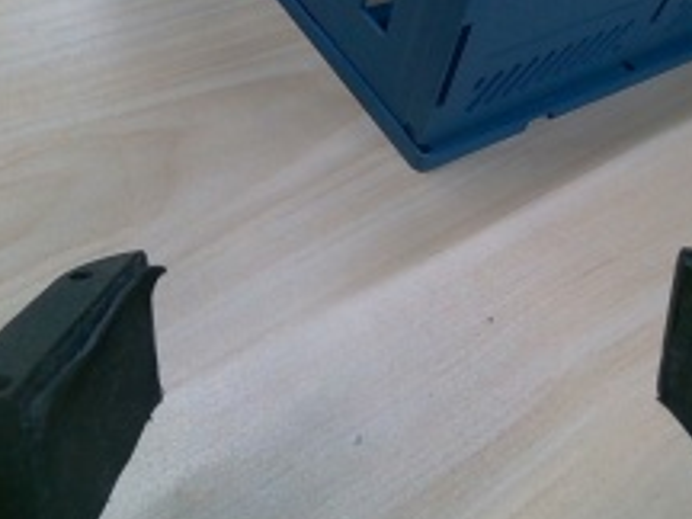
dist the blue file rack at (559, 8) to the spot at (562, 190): 5.0 centimetres
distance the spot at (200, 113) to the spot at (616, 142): 12.3 centimetres
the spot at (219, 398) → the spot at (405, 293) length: 5.1 centimetres
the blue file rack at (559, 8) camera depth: 16.9 centimetres
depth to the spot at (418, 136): 18.3 centimetres
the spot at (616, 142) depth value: 20.9 centimetres
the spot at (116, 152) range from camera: 17.8 centimetres
